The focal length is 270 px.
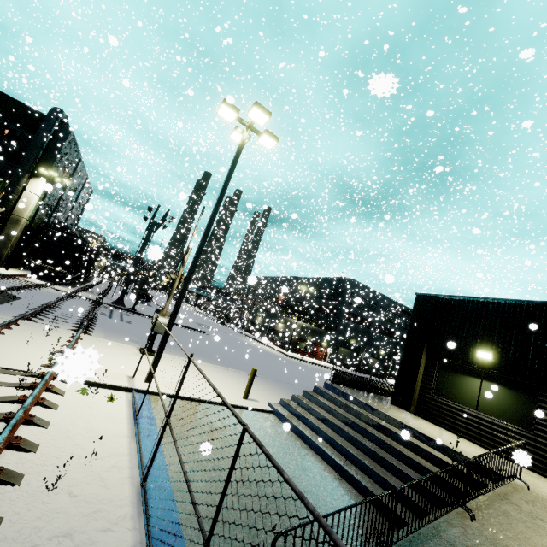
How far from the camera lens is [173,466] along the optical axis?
5.17 metres

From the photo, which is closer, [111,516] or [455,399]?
[111,516]

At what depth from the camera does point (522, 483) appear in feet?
20.7

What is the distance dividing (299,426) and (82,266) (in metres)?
36.1

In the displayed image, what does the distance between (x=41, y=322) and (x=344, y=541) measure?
44.1ft

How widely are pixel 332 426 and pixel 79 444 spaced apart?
279 inches

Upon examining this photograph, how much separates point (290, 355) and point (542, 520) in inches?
1227

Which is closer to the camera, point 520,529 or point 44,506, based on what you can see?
point 44,506

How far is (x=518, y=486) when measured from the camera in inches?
238

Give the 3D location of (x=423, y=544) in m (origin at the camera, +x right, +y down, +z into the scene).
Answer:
(2.32, 4.20, 4.23)

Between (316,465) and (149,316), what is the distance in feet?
78.4

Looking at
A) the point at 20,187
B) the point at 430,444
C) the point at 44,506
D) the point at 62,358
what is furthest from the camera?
the point at 20,187

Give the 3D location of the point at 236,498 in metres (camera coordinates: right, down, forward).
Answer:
(-0.66, 4.00, 4.86)

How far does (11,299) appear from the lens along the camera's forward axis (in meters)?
14.9

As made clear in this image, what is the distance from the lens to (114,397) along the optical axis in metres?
7.23

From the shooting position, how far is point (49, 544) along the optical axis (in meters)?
3.09

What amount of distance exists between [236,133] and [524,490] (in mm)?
13435

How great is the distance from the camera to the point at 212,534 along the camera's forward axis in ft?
8.09

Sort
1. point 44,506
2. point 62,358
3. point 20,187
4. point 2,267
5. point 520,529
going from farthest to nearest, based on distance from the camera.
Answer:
point 2,267, point 20,187, point 520,529, point 44,506, point 62,358

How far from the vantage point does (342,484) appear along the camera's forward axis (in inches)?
263

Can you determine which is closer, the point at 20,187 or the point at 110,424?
the point at 110,424

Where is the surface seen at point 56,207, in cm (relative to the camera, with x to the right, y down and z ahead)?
(-2629, -804, 3319)

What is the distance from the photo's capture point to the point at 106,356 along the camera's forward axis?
32.4ft
